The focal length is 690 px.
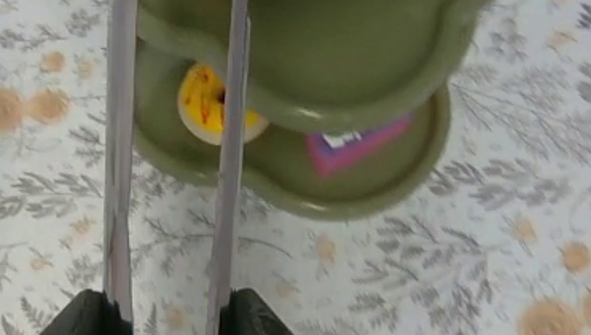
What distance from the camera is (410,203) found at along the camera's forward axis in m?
0.513

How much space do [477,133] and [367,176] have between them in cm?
9.1

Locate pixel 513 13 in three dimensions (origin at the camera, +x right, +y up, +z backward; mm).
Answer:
(161, 115, -568)

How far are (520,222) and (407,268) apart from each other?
3.39 inches

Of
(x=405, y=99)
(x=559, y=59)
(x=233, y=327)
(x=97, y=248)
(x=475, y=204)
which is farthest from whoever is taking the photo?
(x=559, y=59)

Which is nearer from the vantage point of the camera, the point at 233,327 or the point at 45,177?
the point at 233,327

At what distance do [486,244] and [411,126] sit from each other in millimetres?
97

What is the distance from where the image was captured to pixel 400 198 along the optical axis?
0.501 meters

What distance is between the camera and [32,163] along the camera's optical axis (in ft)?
1.636

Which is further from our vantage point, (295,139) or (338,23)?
(295,139)

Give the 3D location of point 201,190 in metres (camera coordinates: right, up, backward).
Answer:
(-0.070, -0.017, -0.503)

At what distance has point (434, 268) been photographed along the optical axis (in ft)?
1.635

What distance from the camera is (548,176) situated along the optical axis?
1.729 feet

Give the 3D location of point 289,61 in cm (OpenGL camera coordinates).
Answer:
(-0.5, 5.7, -38.4)

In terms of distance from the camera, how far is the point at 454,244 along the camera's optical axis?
1.657 feet

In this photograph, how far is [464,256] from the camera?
1.651 ft

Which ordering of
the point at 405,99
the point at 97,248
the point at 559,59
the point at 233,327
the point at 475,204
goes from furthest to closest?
the point at 559,59
the point at 475,204
the point at 97,248
the point at 405,99
the point at 233,327

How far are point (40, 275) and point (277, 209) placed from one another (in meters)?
0.178

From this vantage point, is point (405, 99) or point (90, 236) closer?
point (405, 99)

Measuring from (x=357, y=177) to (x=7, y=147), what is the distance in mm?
263

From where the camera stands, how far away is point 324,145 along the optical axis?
1.593ft

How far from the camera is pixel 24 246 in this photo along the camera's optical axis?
1.568 feet

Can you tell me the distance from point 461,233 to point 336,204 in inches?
3.54
